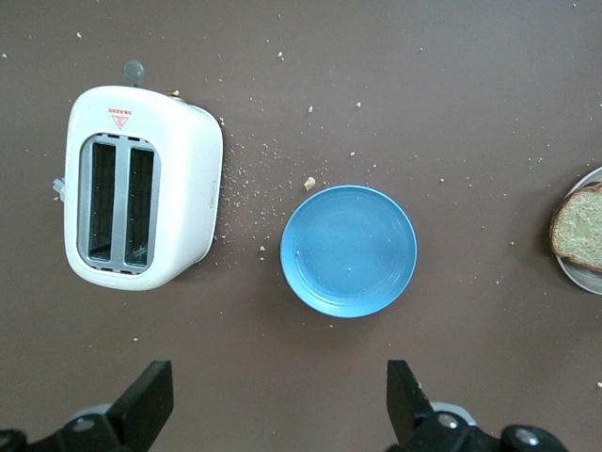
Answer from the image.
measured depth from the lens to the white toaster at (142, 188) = 41.0 cm
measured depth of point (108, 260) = 40.5 cm
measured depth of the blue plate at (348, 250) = 54.7 cm
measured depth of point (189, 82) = 51.7 cm
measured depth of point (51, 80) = 52.2 cm
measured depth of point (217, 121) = 52.6 cm
